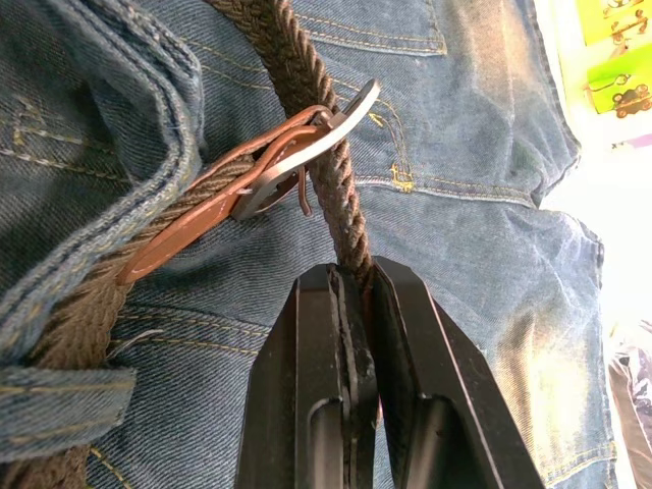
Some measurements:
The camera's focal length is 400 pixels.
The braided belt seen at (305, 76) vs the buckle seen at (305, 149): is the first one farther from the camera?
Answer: yes
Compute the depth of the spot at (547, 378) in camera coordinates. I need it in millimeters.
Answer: 307mm
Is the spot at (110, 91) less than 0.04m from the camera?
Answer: no
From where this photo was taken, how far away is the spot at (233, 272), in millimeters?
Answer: 129mm
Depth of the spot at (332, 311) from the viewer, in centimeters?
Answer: 7.1cm
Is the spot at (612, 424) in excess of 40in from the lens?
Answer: no
